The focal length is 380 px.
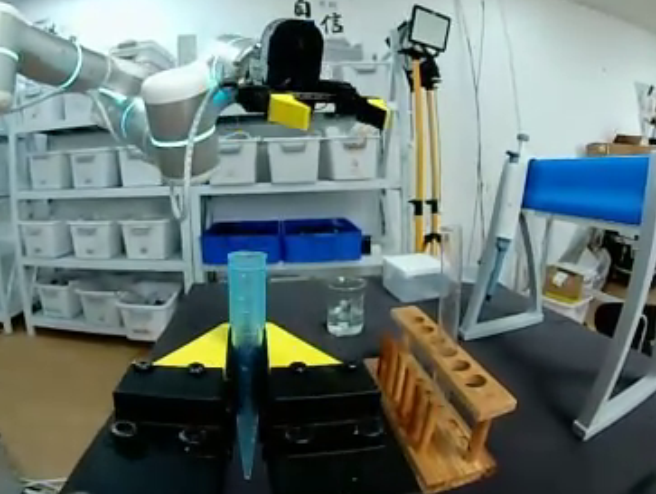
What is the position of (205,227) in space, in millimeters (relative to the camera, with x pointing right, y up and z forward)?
(-782, 121, 2349)

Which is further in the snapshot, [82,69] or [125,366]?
[125,366]

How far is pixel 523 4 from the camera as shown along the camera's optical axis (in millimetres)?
2564

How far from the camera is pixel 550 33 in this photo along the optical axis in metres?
2.651

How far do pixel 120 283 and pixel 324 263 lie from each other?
4.387ft

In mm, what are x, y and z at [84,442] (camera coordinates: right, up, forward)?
(-889, -824, 1135)

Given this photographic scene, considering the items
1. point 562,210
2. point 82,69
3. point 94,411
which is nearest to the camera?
point 562,210

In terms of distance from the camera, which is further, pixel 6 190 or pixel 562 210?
pixel 6 190

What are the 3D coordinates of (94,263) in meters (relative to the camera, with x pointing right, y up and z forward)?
(-1.317, -0.132, 1.894)

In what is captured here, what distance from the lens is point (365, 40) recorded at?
2404 mm

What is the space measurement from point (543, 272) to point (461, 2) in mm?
2144

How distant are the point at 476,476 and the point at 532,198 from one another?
0.353 meters

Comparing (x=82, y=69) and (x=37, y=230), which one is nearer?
(x=82, y=69)

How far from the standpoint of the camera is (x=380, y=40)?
2420 millimetres

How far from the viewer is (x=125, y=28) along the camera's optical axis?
2.109 meters

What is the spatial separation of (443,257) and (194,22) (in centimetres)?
261.4

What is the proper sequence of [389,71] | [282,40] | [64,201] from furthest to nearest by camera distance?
[64,201]
[389,71]
[282,40]

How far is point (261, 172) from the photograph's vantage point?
1.993 meters

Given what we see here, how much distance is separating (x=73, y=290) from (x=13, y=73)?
6.520 ft

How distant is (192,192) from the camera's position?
189.9 cm

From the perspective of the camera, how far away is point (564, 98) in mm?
2771

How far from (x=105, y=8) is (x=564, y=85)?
3.914 meters

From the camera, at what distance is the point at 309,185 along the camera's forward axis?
1.947 metres
